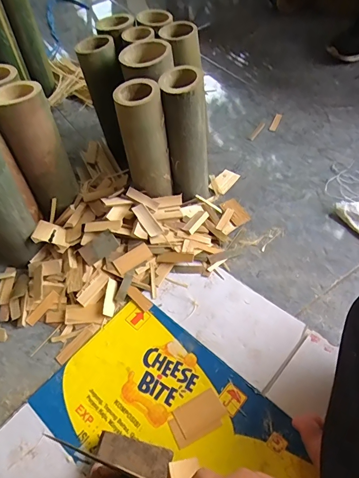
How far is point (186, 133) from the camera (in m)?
0.678
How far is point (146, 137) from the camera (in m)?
0.647
